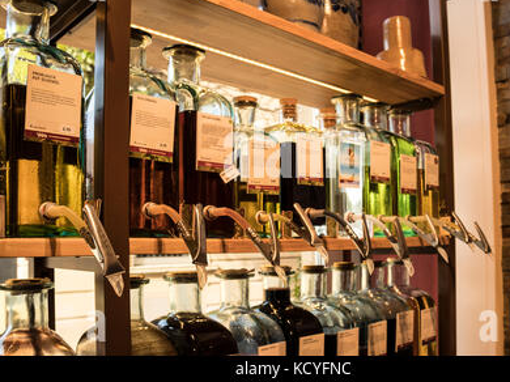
Input: From the image, estimate how long the glass bottle located at (141, 160) really is.
Output: The maximum extent of the glass bottle located at (141, 160) is roughly 34 cm.
Input: What's the lower shelf bottle located at (139, 330)'s width?
Output: The width across the lower shelf bottle located at (139, 330) works out to 13 cm.
Input: Please tell me whether the paper price tag located at (52, 106) or the ceramic jar located at (340, 9) is farther from the camera.
Output: Measured from the camera, the farther of the paper price tag located at (52, 106) and the ceramic jar located at (340, 9) is the ceramic jar.
Input: would the paper price tag located at (52, 106) be more than 10 cm across
Output: No.
Input: Which one is closer to the lens, the metal lid on jar located at (233, 274) or the metal tap lever located at (90, 238), in this image?
Output: The nearer to the camera, of the metal lid on jar located at (233, 274) and the metal tap lever located at (90, 238), is the metal tap lever.
Input: What's the physical length of the metal lid on jar located at (233, 274)?
Output: Lengthwise, the metal lid on jar located at (233, 274) comes in at around 7 cm.
